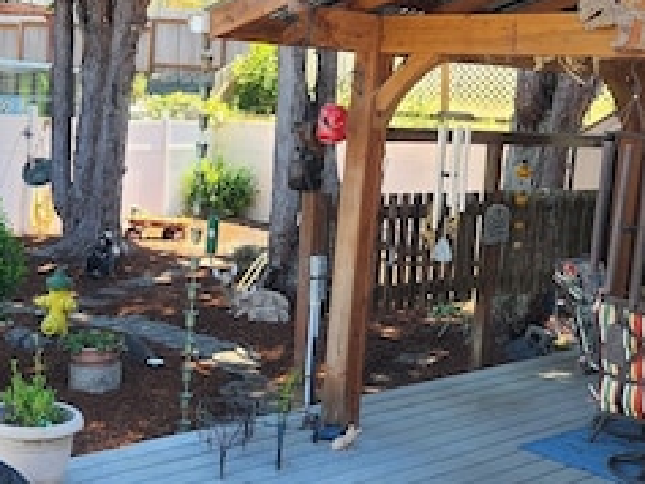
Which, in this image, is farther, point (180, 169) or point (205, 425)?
point (180, 169)

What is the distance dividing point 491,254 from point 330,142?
251cm

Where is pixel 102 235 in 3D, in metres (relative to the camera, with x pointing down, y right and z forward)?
(-0.07, -2.32, 11.53)

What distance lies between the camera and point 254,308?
31.6 feet

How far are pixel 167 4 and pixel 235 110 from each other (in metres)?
12.6

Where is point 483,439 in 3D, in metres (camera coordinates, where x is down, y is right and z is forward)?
(1.03, 0.83, 6.00)

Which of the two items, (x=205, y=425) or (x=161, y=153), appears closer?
(x=205, y=425)

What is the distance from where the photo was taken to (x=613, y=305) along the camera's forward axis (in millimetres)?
5341

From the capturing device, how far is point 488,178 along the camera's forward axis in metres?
8.57

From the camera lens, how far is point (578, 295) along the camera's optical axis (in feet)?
22.6

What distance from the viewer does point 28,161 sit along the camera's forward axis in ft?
40.2

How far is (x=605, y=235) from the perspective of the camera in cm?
859

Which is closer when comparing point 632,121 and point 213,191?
point 632,121

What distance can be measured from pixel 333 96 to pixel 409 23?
4028mm

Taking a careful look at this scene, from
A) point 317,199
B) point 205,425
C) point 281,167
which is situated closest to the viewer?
point 205,425

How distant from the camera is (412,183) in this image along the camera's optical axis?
16222mm

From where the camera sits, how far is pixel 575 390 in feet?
23.7

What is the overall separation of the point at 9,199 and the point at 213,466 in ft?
28.6

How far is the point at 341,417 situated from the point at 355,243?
91 centimetres

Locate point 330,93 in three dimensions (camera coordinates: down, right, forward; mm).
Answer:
(-1269, 56, 9609)

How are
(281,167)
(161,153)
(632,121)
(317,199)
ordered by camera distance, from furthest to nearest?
(161,153) → (281,167) → (632,121) → (317,199)

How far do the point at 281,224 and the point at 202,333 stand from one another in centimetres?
142

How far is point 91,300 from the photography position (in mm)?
9925
